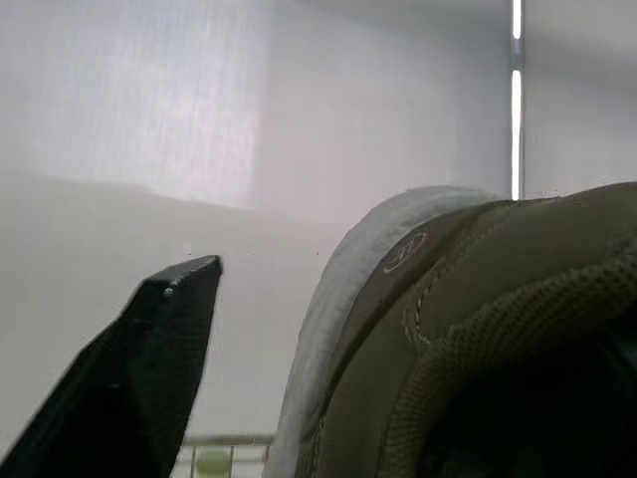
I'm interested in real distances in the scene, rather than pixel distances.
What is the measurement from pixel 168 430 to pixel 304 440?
0.119ft

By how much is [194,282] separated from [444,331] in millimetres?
52

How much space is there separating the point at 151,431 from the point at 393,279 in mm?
62

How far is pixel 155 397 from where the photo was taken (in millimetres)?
66

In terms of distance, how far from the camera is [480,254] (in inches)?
2.71

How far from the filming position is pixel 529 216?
0.069 m

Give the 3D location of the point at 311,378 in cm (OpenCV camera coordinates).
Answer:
(-0.3, 3.8, 10.7)

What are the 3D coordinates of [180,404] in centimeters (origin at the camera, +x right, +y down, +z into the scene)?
(-2.7, 3.1, 7.5)

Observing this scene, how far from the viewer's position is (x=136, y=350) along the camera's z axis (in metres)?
0.062

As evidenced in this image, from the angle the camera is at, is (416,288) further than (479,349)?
Yes

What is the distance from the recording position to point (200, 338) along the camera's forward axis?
0.085 m

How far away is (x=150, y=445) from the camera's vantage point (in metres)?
0.065

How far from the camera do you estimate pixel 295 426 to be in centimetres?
10.3

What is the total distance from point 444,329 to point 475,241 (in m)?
0.022

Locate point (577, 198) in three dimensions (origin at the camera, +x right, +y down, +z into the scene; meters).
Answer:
(0.043, -0.007, 0.066)

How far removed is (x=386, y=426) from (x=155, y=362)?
4.0 cm

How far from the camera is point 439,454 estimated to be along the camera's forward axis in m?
0.061

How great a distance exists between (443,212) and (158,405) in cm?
9.4

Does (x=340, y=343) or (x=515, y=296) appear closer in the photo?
(x=515, y=296)

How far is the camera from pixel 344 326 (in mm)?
109
